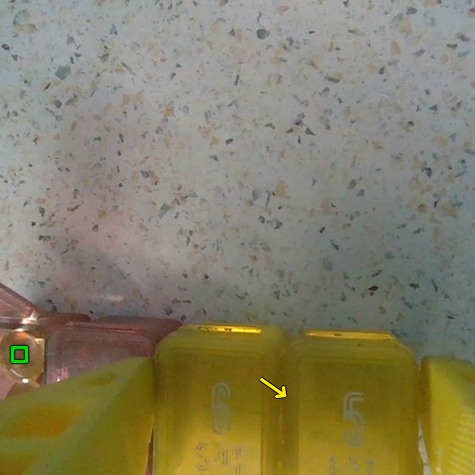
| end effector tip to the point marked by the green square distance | 67 mm. |
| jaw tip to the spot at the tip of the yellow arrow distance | 5 mm. |
